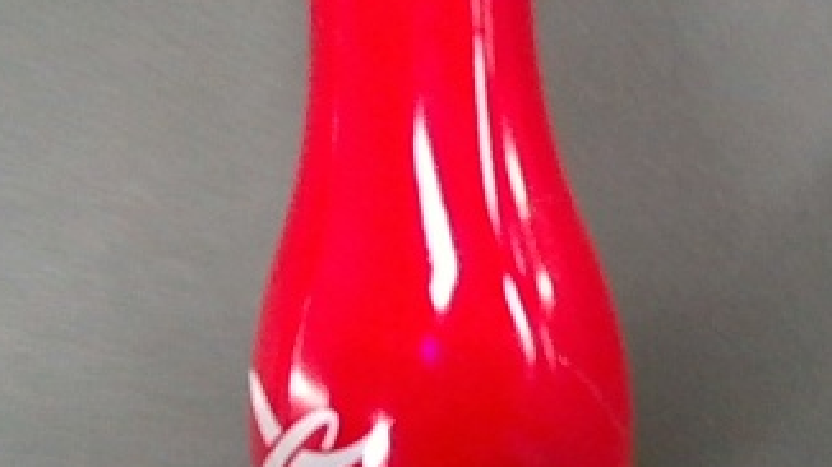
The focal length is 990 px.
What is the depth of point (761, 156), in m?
0.160
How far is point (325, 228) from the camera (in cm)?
10.4
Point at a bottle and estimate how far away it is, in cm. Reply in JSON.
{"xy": [440, 396], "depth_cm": 10.1}
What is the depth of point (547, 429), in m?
0.105
